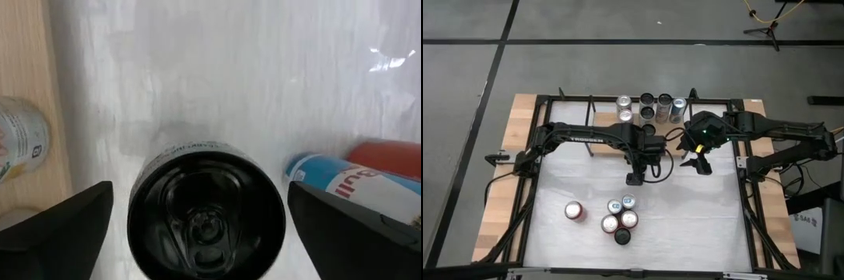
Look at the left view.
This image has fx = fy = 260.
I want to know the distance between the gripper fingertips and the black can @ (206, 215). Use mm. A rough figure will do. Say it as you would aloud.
Twenty-seven millimetres.

